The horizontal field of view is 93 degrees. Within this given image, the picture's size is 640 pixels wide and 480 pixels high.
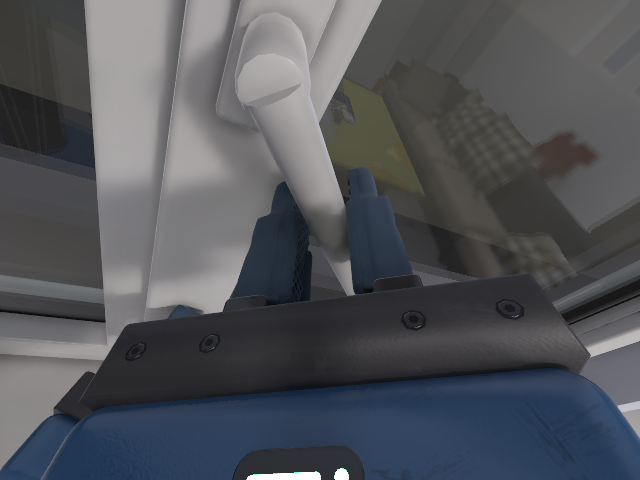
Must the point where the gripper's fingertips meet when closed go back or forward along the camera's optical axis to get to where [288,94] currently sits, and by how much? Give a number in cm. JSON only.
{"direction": "back", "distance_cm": 7.3}

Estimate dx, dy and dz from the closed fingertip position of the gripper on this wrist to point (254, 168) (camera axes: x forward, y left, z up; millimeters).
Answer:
(3, 37, 16)

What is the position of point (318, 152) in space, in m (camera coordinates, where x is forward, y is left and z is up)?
(0.095, 0.000, 0.027)

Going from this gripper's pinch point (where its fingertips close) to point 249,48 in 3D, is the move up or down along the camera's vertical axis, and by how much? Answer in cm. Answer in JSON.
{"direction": "up", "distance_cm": 3.0}

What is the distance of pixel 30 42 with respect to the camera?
59.50 inches

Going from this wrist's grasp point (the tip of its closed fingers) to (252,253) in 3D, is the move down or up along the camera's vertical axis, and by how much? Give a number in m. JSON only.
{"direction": "down", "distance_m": 0.025}

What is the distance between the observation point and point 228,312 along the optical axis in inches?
2.84

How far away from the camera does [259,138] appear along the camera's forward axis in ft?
0.47

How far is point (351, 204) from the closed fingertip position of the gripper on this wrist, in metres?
0.04

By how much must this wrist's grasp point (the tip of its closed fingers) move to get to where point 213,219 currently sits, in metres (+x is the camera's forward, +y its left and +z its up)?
(0.028, 0.067, -0.008)

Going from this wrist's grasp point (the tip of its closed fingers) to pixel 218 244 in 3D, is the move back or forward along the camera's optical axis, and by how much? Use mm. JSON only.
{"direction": "forward", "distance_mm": 46}

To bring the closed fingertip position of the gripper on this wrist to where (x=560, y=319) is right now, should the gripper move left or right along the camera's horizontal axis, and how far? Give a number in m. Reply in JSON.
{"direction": "right", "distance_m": 0.039}

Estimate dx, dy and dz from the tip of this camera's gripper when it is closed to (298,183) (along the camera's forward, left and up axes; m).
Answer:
(-0.052, 0.011, -0.002)

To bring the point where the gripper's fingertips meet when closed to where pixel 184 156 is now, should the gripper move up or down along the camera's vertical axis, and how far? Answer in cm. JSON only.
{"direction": "up", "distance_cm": 2.0}

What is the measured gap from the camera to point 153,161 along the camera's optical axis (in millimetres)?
172

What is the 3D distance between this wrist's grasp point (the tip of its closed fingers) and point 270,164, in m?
0.03

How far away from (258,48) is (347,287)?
0.377 feet

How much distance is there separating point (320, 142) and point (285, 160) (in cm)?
1.2

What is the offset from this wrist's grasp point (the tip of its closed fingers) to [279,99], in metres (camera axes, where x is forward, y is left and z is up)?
(-0.073, 0.014, 0.016)
